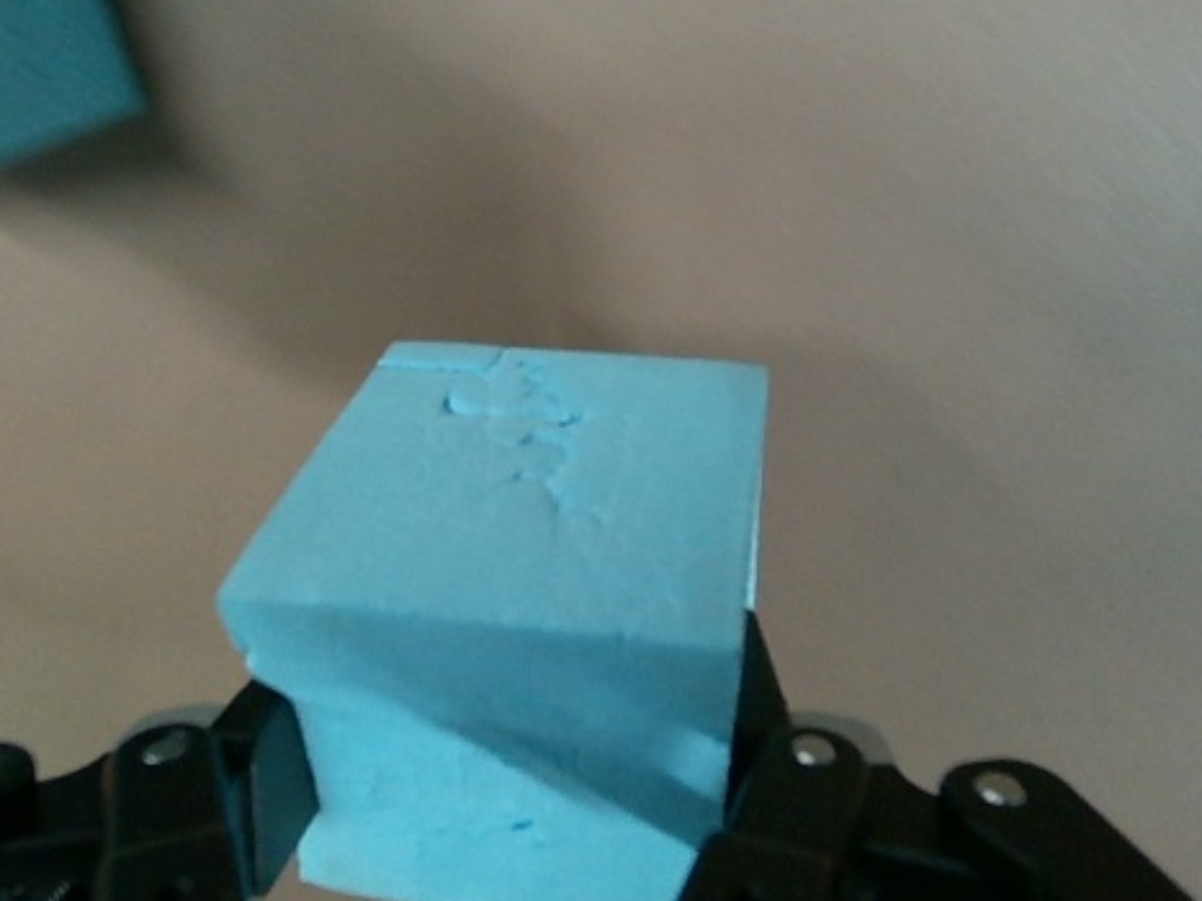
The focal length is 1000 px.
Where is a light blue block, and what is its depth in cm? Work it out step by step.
Pixel: (495, 593)
Endpoints: (223, 613), (742, 647)
Span in pixels = sqrt((742 - 223)^2 + (647 - 613)^2) = 520 px
True span ≈ 5.9 cm
Depth = focal length * true span / span in pixels = 1000 * 5.9 / 520 = 11.3 cm
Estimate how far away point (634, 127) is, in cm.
20.6
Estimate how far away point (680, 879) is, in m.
0.125
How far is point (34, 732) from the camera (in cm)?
30.7
